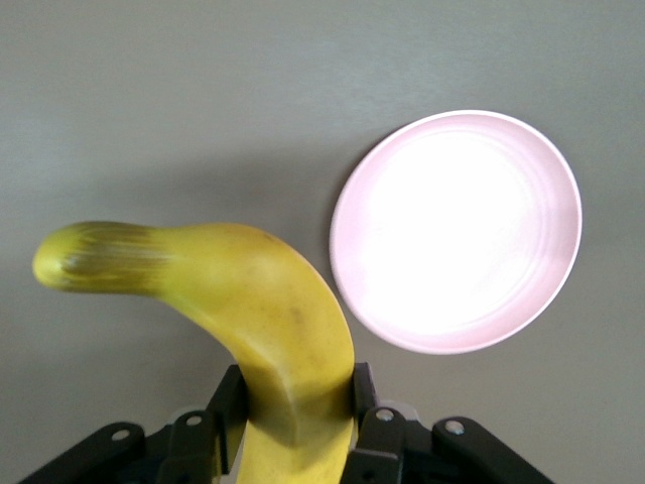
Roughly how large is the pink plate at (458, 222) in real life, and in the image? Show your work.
Physical span ≈ 19.5 cm
Opposite edges: (332, 232), (581, 232)
Span in pixels = 581 - 332 = 249 px
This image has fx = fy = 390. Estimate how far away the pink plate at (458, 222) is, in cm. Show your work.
Depth = focal length · physical span / span in pixels = 390 · 19.5 / 249 = 30.5 cm
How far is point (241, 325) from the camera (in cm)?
11.0
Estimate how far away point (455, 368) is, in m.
0.360
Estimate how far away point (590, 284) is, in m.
0.341
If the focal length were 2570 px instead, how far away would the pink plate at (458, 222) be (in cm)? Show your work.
Depth = focal length · physical span / span in pixels = 2570 · 19.5 / 249 = 201.3 cm
